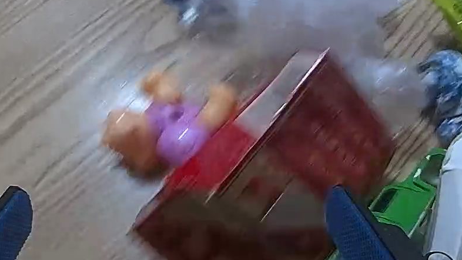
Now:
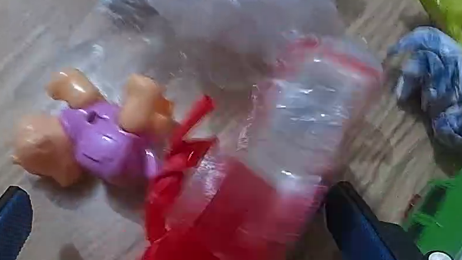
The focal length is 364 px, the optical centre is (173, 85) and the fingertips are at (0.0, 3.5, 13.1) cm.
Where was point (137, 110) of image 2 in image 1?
[217, 113]
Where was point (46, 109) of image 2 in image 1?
[129, 103]
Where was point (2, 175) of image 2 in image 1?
[85, 159]
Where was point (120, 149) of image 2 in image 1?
[196, 144]
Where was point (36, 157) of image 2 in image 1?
[125, 144]
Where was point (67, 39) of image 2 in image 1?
[144, 42]
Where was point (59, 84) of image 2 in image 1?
[152, 81]
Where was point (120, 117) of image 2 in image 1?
[201, 117]
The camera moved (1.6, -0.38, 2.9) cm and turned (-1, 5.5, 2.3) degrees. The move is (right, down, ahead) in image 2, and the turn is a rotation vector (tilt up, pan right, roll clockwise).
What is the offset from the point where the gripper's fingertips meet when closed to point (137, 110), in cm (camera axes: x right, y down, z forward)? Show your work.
Match in image 1: (217, 113)
Lens distortion: small
Without the rotation = (217, 113) rotated by (1, -5.5, -2.3) degrees = (183, 105)
Disparity in x = 183 − 137 = 46 px
Pixels from centre = 183 − 173 = 10 px
Depth = (focal length × move right − pixels from centre × move ahead) / disparity = (364 × 1.6 − 10 × 2.9) / 46 = (582.4 − 29) / 46 = 553.4 / 46 = 12.0 cm
Right of the camera = (x − centre x) × depth / focal length = (137 − 173) × 12.0 / 364 = -1.2 cm
Down from the camera = (y − centre y) × depth / focal length = (110 − 85) × 12.0 / 364 = 0.8 cm
From the fingertips = (right, down, depth) − fingertips = (-1.2, 0.8, 12.0) − (0.0, 3.5, 13.1) = (-1.2, -2.7, -1.1) cm
Between the fingers? no
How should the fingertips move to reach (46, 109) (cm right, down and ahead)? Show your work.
Match in image 1: (129, 103)
Lens distortion: too large to triangulate
Estimated depth ≈ 16.0 cm
Right of the camera ≈ -5.9 cm
Down from the camera ≈ 1.1 cm
From the fingertips = (right, down, depth) − fingertips = (-5.9, 1.1, 16.0) − (0.0, 3.5, 13.1) = (-5.9, -2.4, 2.9) cm
Between the fingers? no
